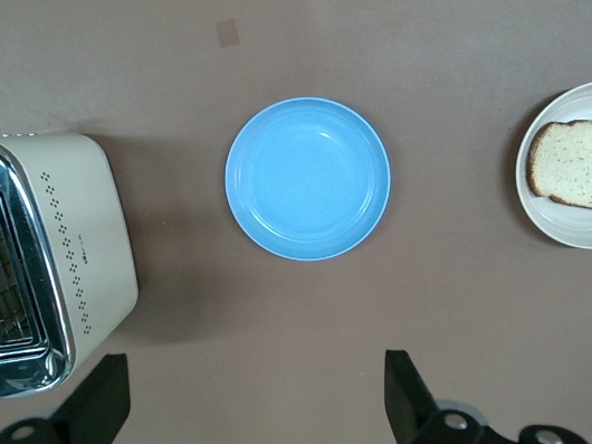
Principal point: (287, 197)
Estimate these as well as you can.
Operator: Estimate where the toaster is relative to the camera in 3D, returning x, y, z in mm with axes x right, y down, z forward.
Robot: (-231, 6, 382)
